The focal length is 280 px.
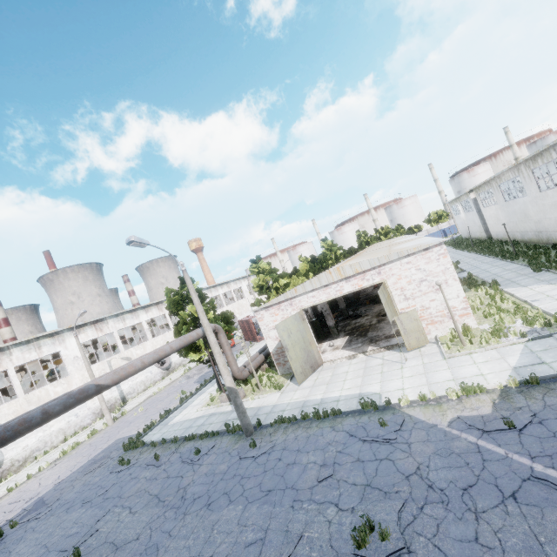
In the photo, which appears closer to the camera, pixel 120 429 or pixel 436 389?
pixel 436 389

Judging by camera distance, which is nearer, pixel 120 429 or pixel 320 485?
pixel 320 485

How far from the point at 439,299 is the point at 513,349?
14.1 feet

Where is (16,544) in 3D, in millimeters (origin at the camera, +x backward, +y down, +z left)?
(-12156, 11605, 11415)

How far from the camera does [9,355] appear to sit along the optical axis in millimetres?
24016

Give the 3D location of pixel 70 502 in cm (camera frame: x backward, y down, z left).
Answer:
(-1393, 1121, 1043)

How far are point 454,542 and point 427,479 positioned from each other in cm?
169

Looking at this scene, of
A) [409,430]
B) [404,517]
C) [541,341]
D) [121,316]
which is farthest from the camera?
[121,316]

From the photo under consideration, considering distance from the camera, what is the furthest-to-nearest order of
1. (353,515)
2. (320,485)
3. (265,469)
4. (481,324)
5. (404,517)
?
1. (481,324)
2. (265,469)
3. (320,485)
4. (353,515)
5. (404,517)

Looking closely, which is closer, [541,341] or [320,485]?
[320,485]

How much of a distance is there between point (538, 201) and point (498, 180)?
7.39 metres

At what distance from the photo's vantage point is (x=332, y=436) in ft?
35.4

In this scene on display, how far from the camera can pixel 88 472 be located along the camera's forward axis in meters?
16.7

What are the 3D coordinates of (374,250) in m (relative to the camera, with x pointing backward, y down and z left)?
(-26.72, -2.71, -9.23)

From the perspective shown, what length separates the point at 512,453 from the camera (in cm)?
718

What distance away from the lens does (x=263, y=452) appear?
37.8 feet

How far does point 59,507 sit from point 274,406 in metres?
11.6

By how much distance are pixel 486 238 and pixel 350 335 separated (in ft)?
112

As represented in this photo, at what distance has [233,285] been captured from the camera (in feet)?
190

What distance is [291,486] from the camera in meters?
9.07

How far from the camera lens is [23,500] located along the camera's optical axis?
16125mm

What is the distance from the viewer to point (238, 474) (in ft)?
35.3

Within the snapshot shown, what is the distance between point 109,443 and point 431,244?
997 inches
